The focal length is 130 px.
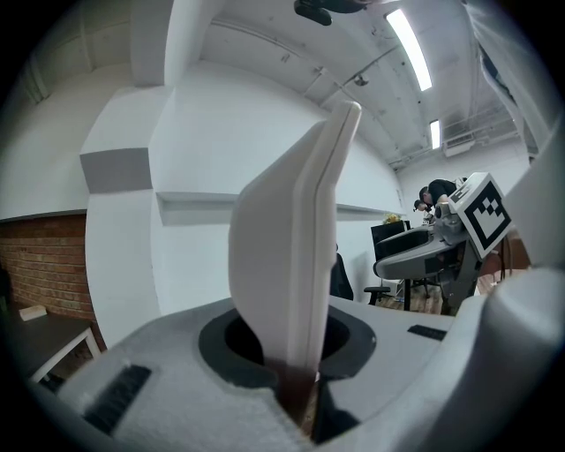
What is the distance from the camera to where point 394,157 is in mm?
2858

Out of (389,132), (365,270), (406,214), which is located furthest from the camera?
(406,214)

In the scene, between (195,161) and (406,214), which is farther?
(406,214)

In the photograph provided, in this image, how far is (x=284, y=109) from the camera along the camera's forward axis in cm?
115.8

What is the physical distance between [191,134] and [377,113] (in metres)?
2.807

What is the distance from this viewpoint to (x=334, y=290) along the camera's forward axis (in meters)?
1.012

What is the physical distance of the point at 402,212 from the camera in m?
2.889

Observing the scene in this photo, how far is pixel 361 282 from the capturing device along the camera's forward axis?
5.007 feet

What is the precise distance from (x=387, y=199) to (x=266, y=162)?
2635 millimetres

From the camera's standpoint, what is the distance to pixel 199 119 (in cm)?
68.0

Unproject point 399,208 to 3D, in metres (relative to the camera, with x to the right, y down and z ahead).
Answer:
(2.989, -0.391, 2.772)

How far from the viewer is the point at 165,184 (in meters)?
0.544

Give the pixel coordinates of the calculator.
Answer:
[296,237]

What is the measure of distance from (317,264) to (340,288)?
126.5 centimetres

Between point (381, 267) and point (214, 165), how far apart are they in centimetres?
86.3

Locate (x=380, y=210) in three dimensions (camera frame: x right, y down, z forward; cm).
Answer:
(162.4, -22.5, 193.8)

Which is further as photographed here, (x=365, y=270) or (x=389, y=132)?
(x=389, y=132)

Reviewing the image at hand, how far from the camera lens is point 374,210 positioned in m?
1.898
